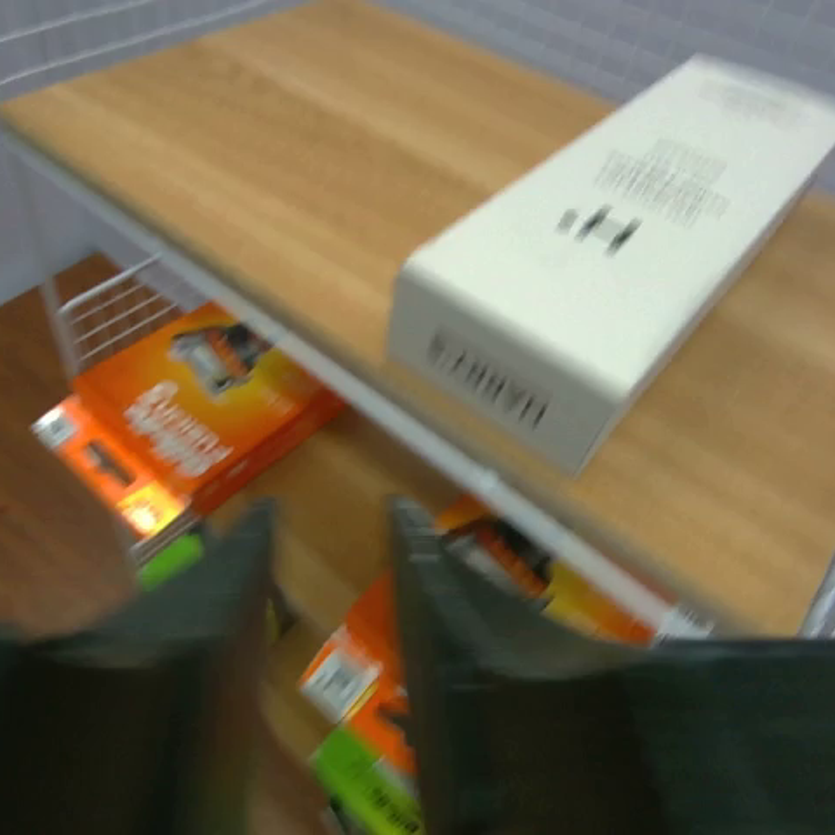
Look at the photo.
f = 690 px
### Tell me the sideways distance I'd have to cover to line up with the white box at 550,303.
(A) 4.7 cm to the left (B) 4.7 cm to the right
(B)

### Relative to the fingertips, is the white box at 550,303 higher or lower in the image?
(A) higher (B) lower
(A)

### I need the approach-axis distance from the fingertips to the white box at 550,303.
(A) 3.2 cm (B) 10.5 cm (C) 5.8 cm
(A)

